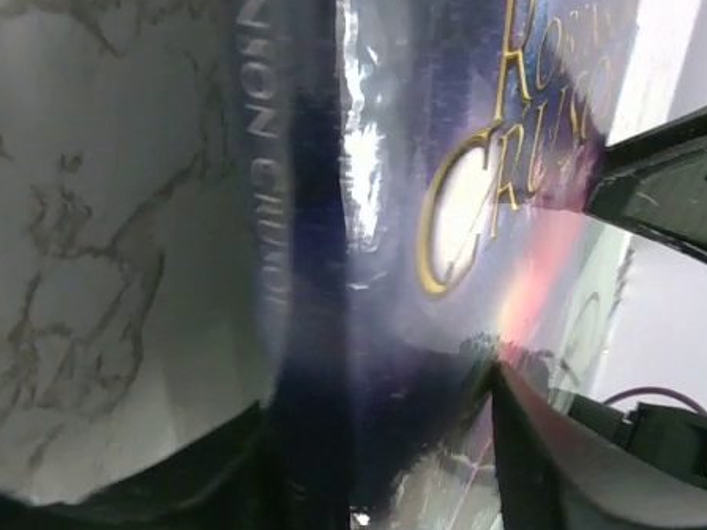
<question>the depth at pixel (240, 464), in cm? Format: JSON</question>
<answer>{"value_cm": 8.7}</answer>
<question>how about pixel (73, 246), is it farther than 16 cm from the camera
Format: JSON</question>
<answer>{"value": false}</answer>
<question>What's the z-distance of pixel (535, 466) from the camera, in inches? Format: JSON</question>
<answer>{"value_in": 3.4}</answer>
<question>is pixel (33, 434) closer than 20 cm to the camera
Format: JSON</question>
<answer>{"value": true}</answer>
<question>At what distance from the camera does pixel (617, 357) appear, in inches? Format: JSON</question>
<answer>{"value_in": 32.2}</answer>
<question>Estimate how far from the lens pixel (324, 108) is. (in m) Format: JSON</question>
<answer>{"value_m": 0.078}</answer>
